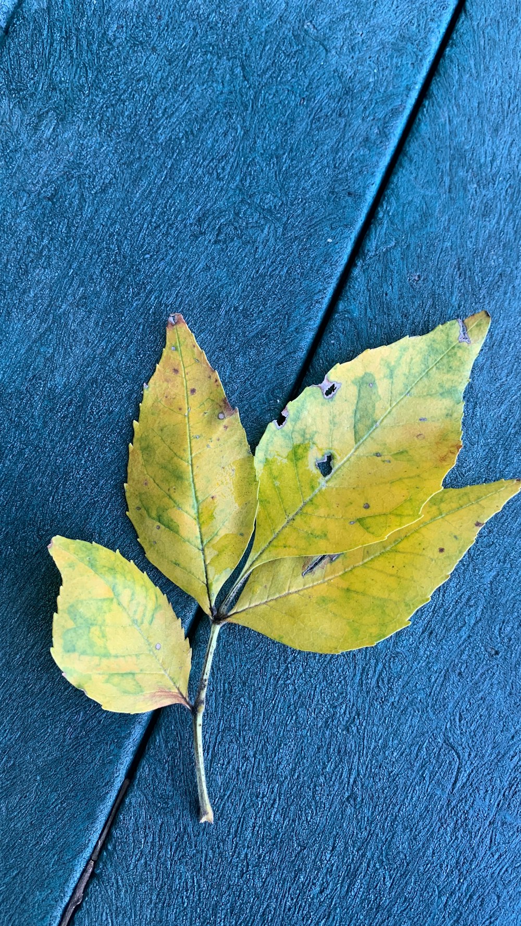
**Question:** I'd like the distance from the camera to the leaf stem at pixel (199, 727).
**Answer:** 26.1 cm

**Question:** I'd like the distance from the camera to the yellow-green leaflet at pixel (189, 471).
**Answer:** 25.5 cm

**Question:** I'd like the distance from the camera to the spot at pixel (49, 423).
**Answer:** 26.9 cm

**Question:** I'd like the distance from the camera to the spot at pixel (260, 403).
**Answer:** 27.2 cm

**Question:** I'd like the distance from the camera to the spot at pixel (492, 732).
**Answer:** 26.8 cm

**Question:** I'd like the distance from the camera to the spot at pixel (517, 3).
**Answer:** 28.0 cm

